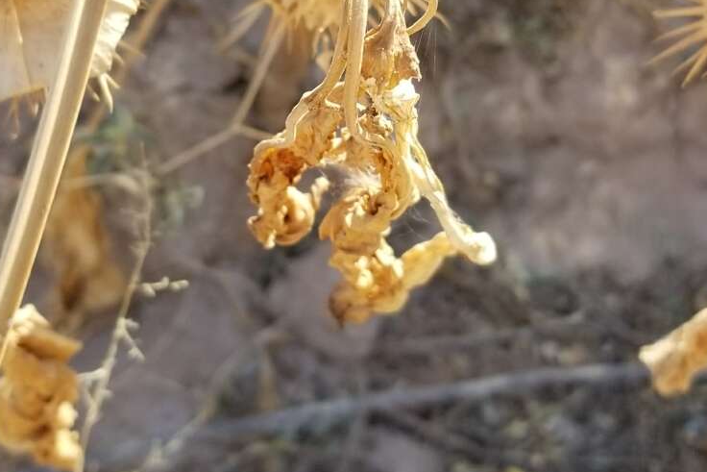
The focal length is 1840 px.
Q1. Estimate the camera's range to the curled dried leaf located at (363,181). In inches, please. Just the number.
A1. 8.9

